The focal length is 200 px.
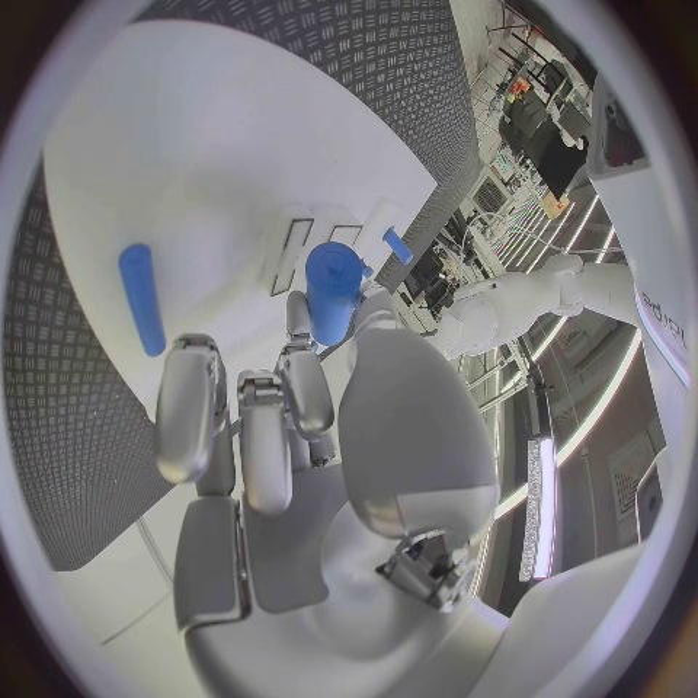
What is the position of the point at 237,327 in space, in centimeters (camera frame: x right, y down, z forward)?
(-9.1, -1.4, 15.5)

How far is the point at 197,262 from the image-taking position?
0.275 feet

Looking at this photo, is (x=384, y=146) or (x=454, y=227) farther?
(x=454, y=227)

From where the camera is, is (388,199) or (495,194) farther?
(495,194)

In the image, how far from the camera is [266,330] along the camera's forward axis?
0.653 feet

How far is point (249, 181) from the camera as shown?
77 millimetres

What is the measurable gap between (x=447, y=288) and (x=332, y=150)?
6.361 feet

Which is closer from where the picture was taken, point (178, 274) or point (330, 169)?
point (178, 274)

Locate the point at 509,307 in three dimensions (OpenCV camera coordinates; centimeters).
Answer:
(31.8, -6.2, 29.0)

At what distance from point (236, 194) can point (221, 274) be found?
0.139 feet

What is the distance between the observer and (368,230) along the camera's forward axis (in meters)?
0.211

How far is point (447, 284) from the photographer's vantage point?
170.8 centimetres

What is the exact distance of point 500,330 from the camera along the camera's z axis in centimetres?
30.7

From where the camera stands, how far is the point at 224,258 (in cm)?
9.7

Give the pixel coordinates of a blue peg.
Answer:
[140,298]

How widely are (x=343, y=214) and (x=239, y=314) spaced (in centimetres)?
11.2

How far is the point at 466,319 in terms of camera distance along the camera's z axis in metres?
0.314

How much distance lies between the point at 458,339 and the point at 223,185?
0.365 metres
